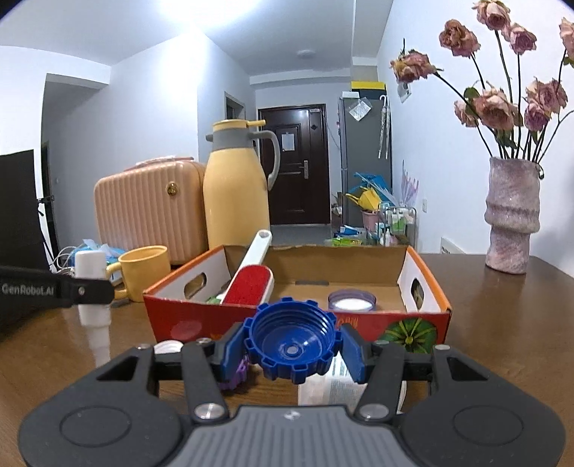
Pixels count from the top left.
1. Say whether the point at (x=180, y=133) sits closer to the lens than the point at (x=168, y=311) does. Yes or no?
No.
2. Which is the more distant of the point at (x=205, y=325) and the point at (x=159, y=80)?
point at (x=159, y=80)
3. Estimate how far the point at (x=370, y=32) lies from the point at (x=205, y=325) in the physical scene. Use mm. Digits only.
3391
